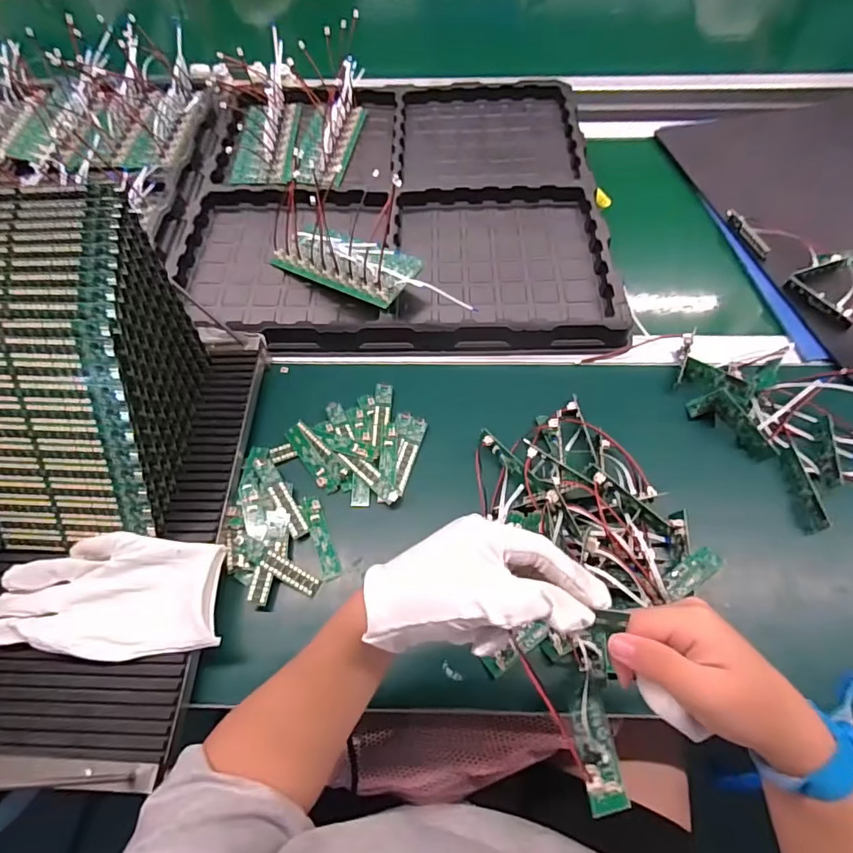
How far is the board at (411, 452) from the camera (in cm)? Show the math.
Edges: (424, 419), (397, 495)
Actual size ~ 8.1 cm
Size in the image = sqrt((424 - 397)**2 + (495 - 419)**2) = 81 px
Focal length ~ 510 px
Depth = focal length * actual size / size in the image = 510 * 8.1 / 81 = 51.0 cm
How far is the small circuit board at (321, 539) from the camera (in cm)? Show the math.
Edges: (310, 497), (333, 579)
Actual size ~ 8.1 cm
Size in the image = sqrt((333 - 310)**2 + (579 - 497)**2) = 85 px
Depth = focal length * actual size / size in the image = 510 * 8.1 / 85 = 48.6 cm
